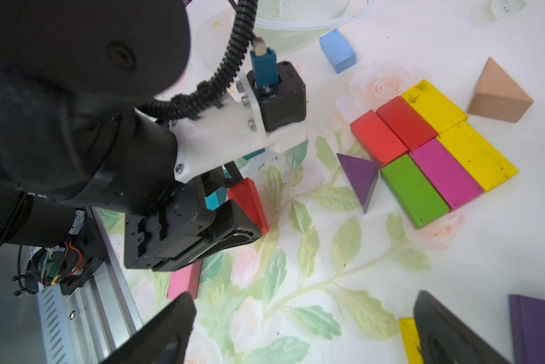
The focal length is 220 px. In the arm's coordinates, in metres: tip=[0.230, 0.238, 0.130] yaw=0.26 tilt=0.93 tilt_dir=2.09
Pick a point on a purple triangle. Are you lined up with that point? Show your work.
Purple triangle: at (360, 169)
Going straight down, the gripper lands at: (347, 292)
Error right in the image: about 0.023 m
Error up in the image: about 0.095 m
Image right, in the arm's axes = (cos(yaw), sin(yaw)) = (cos(0.26), sin(0.26)) = (0.966, 0.257)
Image up, in the arm's axes = (-sin(yaw), cos(yaw)) = (-0.257, 0.966)
Move = error right * image right + error up * image up = 0.023 * (0.966, 0.257) + 0.095 * (-0.257, 0.966) = (-0.002, 0.098) m
New position = tip + move = (0.230, 0.238) + (-0.002, 0.098) = (0.228, 0.336) m
Distance to move = sqrt((-0.002)^2 + 0.098^2) = 0.098 m
Lined up (within 0.02 m)? 0.098 >= 0.02, so no
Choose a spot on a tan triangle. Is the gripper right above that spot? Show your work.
Tan triangle: at (502, 102)
Going straight down, the gripper lands at: (347, 292)
Error right in the image: about 0.149 m
Error up in the image: about 0.144 m
Image right, in the arm's axes = (cos(yaw), sin(yaw)) = (cos(0.26), sin(0.26)) = (0.966, 0.257)
Image up, in the arm's axes = (-sin(yaw), cos(yaw)) = (-0.257, 0.966)
Move = error right * image right + error up * image up = 0.149 * (0.966, 0.257) + 0.144 * (-0.257, 0.966) = (0.107, 0.177) m
New position = tip + move = (0.230, 0.238) + (0.107, 0.177) = (0.337, 0.415) m
Distance to move = sqrt(0.107^2 + 0.177^2) = 0.207 m
Lined up (within 0.02 m)? 0.207 >= 0.02, so no
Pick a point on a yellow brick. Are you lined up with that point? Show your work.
Yellow brick: at (479, 158)
Going straight down, the gripper lands at: (347, 292)
Error right in the image: about 0.122 m
Error up in the image: about 0.098 m
Image right, in the arm's axes = (cos(yaw), sin(yaw)) = (cos(0.26), sin(0.26)) = (0.966, 0.257)
Image up, in the arm's axes = (-sin(yaw), cos(yaw)) = (-0.257, 0.966)
Move = error right * image right + error up * image up = 0.122 * (0.966, 0.257) + 0.098 * (-0.257, 0.966) = (0.093, 0.126) m
New position = tip + move = (0.230, 0.238) + (0.093, 0.126) = (0.323, 0.364) m
Distance to move = sqrt(0.093^2 + 0.126^2) = 0.157 m
Lined up (within 0.02 m)? 0.157 >= 0.02, so no
